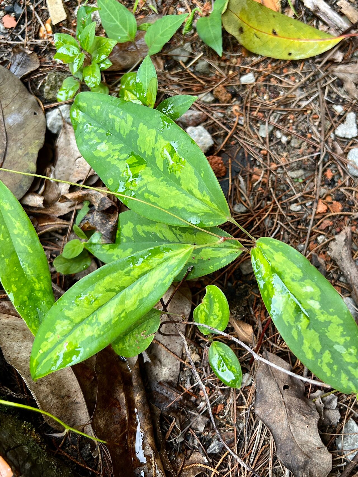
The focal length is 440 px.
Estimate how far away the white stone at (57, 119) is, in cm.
29.9
